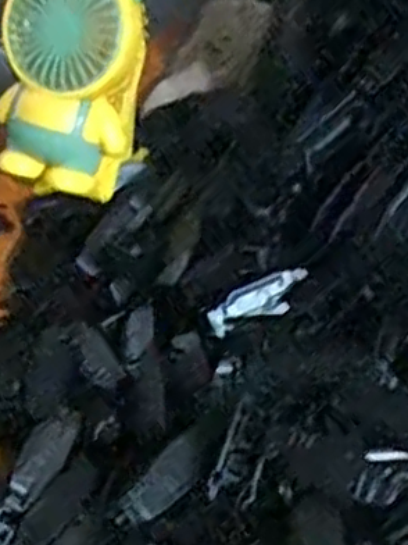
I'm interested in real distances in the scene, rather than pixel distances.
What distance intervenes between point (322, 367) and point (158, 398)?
0.070 metres

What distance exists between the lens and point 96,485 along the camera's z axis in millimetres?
356

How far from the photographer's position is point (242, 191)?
1.452 feet

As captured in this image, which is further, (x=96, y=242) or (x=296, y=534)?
(x=96, y=242)

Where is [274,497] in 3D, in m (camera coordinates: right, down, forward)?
(0.027, 0.086, 0.337)

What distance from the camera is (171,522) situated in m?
0.333

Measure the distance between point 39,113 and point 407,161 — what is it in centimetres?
17.9

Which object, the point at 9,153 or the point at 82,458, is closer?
the point at 82,458

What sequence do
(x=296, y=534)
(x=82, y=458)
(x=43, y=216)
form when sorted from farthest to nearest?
(x=43, y=216)
(x=82, y=458)
(x=296, y=534)

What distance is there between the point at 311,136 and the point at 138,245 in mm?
106

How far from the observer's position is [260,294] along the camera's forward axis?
1.250 ft

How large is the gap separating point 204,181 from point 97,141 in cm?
6.1

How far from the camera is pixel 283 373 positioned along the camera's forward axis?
361 mm

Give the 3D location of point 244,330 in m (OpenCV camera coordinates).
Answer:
(0.017, 0.025, 0.374)

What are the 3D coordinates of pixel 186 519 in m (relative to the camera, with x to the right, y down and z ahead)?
(-0.007, 0.095, 0.334)

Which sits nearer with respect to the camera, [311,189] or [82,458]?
[82,458]

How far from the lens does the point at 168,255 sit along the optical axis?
42.8 centimetres

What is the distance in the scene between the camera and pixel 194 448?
0.344 m

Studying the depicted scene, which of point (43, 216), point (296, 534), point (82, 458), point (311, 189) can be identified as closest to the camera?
point (296, 534)

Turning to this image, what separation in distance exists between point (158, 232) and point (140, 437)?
0.116 meters

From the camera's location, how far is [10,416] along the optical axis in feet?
1.361

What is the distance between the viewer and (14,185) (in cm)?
51.9

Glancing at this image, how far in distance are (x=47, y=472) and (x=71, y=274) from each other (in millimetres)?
116
